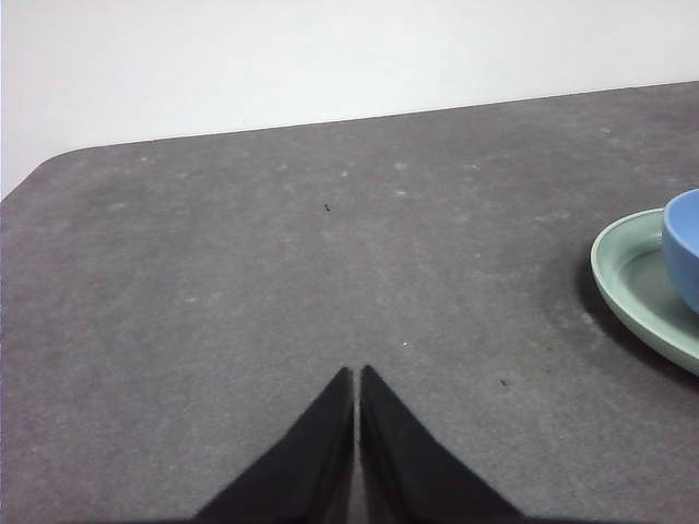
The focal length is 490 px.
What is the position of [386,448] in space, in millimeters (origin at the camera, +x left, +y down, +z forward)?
(-5, 31, 84)

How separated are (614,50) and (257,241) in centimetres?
62.2

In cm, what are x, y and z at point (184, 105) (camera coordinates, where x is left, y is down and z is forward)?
(22.9, -20.8, 65.6)

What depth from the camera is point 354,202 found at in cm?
48.2

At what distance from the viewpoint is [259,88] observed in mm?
663

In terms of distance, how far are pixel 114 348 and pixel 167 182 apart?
27.5 cm

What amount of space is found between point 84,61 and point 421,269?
1.680ft

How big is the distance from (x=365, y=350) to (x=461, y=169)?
299 millimetres

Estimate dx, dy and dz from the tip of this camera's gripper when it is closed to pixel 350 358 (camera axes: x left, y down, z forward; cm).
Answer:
(0.6, 2.9, 17.7)

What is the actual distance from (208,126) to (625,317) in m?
0.570

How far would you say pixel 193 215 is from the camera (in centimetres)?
47.6

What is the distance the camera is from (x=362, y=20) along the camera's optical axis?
642 mm

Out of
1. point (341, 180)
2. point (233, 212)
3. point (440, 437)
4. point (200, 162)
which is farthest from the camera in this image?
point (200, 162)

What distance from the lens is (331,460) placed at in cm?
8.5

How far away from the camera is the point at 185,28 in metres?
0.610

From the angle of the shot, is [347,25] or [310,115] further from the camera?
[310,115]

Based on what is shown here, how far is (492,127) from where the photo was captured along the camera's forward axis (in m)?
0.646

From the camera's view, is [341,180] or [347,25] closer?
[341,180]

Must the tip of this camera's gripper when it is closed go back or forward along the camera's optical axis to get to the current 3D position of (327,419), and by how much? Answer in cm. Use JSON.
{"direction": "back", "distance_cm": 2.9}

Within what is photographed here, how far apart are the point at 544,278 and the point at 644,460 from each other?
15.1 centimetres

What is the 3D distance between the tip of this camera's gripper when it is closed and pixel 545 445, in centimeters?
16.0

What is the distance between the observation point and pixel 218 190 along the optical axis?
1.712 ft

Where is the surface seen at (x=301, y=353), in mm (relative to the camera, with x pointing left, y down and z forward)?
(34, 56, 306)

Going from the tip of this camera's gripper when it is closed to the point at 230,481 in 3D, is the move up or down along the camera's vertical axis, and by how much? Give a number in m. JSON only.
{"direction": "down", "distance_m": 0.074}

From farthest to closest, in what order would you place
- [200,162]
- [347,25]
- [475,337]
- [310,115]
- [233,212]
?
[310,115], [347,25], [200,162], [233,212], [475,337]

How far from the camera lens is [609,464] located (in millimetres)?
231

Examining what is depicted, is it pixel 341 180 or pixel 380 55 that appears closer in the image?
pixel 341 180
